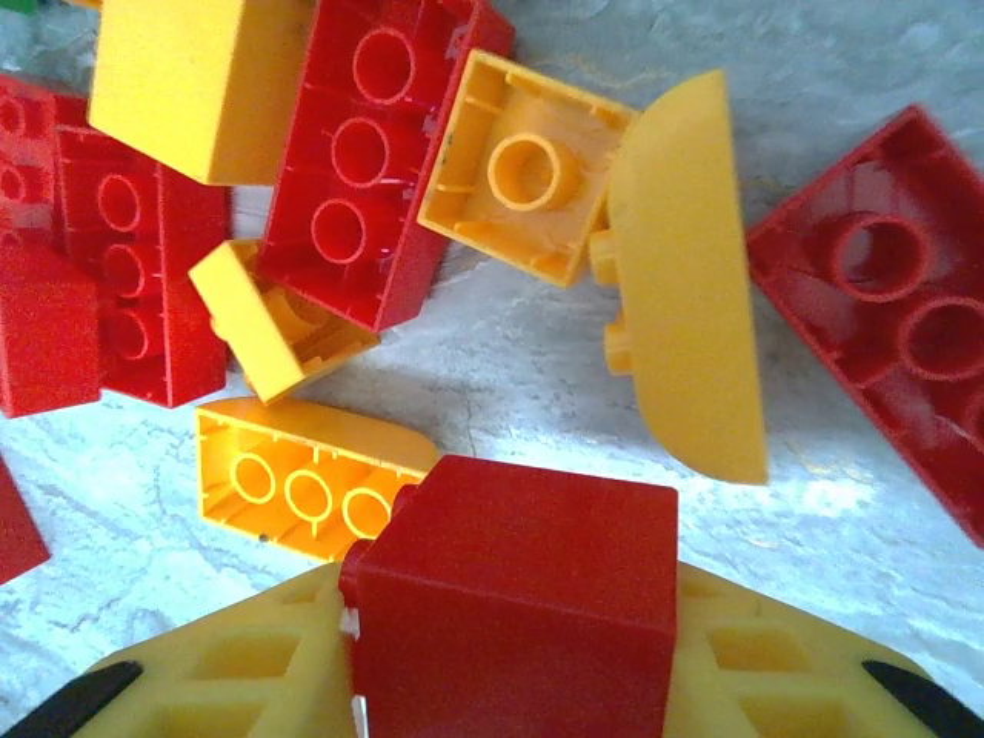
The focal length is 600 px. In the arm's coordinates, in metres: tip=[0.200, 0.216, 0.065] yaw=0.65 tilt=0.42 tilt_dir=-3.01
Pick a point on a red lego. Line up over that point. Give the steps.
Red lego: at (869, 260)
Spot straight below the gripper: (580, 471)
Gap right in the picture: about 0.053 m
Gap up in the picture: about 0.049 m
Picture right, in the arm's axes = (cos(yaw), sin(yaw)) = (cos(0.65), sin(0.65)) = (0.796, 0.605)
Picture up, in the arm's axes = (-sin(yaw), cos(yaw)) = (-0.605, 0.796)
Move = gap right * picture right + gap up * picture up = 0.053 * (0.796, 0.605) + 0.049 * (-0.605, 0.796) = (0.013, 0.071) m
New position = tip + move = (0.200, 0.216) + (0.013, 0.071) = (0.213, 0.287) m
Length of the move = sqrt(0.013^2 + 0.071^2) = 0.072 m
Lined up before the move (within 0.02 m)? 0.072 >= 0.02, so no
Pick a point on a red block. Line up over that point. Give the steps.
Red block: at (514, 592)
Spot straight below the gripper: (580, 471)
Gap right in the picture: about 0.012 m, ignoring height (the point only appears left of the landing spot because of the viewpoint)
Gap up in the picture: about 0.020 m, ignoring height (the point only appears below the landing spot because of the viewpoint)
Picture right, in the arm's axes = (cos(yaw), sin(yaw)) = (cos(0.65), sin(0.65)) = (0.796, 0.605)
Picture up, in the arm's axes = (-sin(yaw), cos(yaw)) = (-0.605, 0.796)
Move = gap right * picture right + gap up * picture up = 0.012 * (0.796, 0.605) + 0.020 * (-0.605, 0.796) = (-0.003, 0.023) m
New position = tip + move = (0.200, 0.216) + (-0.003, 0.023) = (0.197, 0.239) m
Length of the move = sqrt((-0.003)^2 + 0.023^2) = 0.023 m
Lined up before the move (within 0.02 m)? 0.023 >= 0.02, so no
